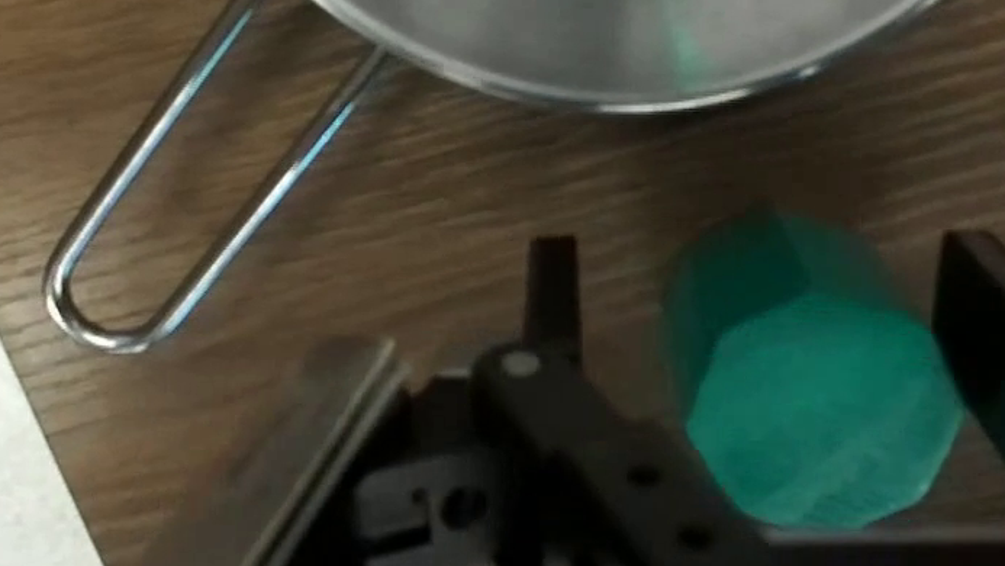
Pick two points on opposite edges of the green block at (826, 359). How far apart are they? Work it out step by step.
Physical span ≈ 3.4 cm
Endpoints: (685, 423), (918, 319)
Apparent span = √((918 − 685)² + (423 − 319)²) = 255 px
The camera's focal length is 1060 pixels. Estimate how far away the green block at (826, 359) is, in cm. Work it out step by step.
Depth = focal length × physical span / apparent span = 1060 × 3.4 / 255 = 14.1 cm
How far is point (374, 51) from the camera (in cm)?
16.9
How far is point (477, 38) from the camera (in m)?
0.158
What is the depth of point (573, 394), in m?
0.116
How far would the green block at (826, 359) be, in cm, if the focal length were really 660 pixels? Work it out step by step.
Depth = focal length × physical span / apparent span = 660 × 3.4 / 255 = 8.8 cm
